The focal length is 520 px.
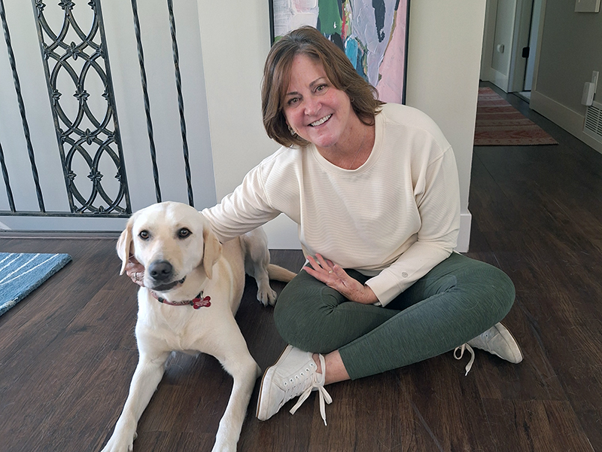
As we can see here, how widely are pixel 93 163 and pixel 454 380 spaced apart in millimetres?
1903

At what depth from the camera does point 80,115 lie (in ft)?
8.00

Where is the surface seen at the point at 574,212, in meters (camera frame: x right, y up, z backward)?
(1.38, 0.07, -2.63)

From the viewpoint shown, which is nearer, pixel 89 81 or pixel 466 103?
pixel 466 103

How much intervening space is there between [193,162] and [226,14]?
1.25 meters

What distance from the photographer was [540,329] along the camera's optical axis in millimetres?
1693

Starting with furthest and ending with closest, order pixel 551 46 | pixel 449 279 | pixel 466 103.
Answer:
1. pixel 551 46
2. pixel 466 103
3. pixel 449 279

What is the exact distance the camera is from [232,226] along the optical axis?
161cm

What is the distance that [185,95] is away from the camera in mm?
2957

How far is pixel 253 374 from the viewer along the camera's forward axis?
1429mm

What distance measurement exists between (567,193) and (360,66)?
1541mm

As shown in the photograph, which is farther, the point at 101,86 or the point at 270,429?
the point at 101,86

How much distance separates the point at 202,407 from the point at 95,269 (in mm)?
1084

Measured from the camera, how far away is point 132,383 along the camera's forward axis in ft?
4.62

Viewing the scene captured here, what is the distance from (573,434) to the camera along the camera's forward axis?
1.26m

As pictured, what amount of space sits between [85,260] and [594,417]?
2.02m

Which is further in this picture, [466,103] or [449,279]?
[466,103]

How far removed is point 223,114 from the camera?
219 centimetres

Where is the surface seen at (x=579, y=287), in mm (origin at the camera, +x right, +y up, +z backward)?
(1032, -227, -1935)

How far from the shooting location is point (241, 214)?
5.21 feet

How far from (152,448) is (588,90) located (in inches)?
149

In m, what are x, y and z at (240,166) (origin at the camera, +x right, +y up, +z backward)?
(-0.26, 0.26, -2.27)

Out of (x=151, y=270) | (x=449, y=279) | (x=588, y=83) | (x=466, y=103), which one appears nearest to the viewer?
(x=151, y=270)
